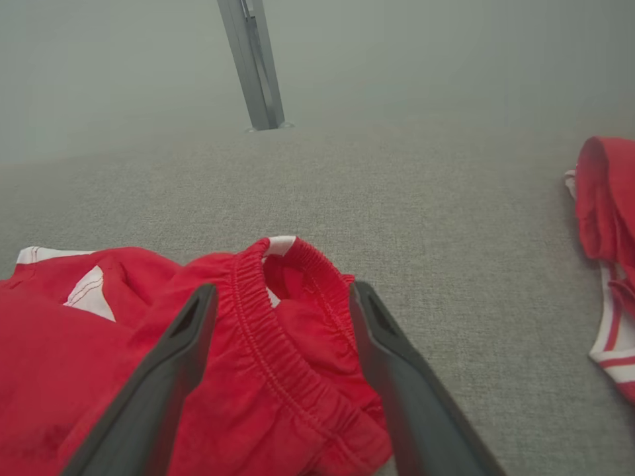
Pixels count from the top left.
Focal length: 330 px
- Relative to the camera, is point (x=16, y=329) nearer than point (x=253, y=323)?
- No
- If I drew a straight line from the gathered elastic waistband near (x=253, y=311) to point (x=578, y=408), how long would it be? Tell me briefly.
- That's roughly 0.154 meters.
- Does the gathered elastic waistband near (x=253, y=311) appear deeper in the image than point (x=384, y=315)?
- Yes
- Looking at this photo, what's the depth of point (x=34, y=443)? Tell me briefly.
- I'd estimate 0.119 meters.
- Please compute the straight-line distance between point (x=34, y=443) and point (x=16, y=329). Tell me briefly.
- I'd say 0.063 meters.
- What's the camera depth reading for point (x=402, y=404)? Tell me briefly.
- Maybe 0.068 meters.
